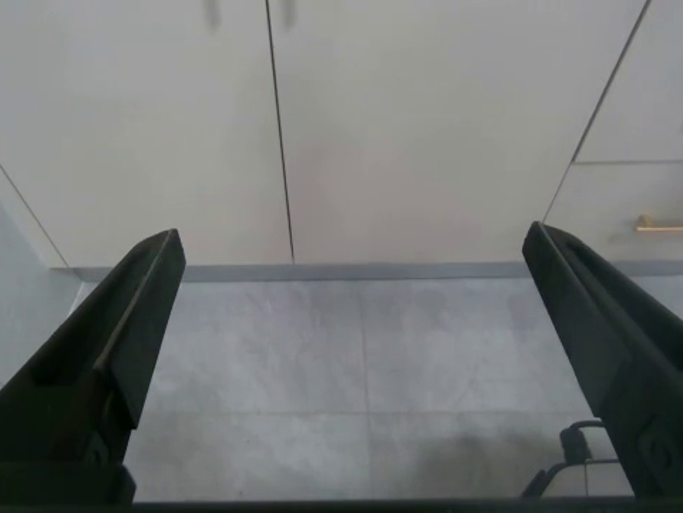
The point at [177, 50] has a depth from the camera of 0.508 metres.
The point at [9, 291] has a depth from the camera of 0.708 metres.
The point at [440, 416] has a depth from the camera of 0.751 metres.
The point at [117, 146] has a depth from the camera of 0.606 metres.
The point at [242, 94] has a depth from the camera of 0.555 metres.
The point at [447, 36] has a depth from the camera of 0.510 metres.
